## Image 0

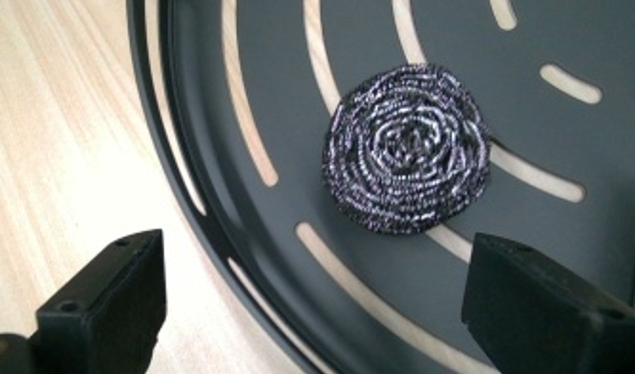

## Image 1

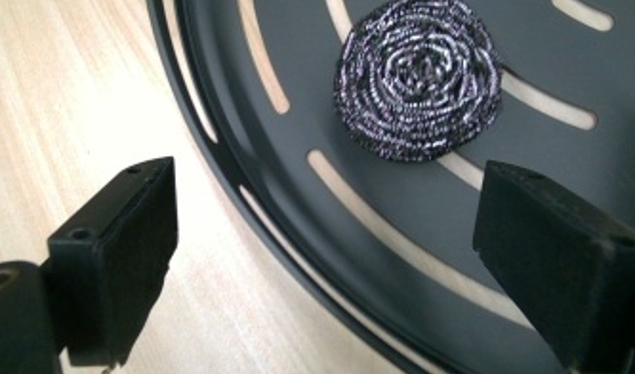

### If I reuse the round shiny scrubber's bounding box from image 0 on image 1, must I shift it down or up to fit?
up

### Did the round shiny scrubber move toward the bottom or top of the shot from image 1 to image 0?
bottom

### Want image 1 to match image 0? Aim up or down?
up

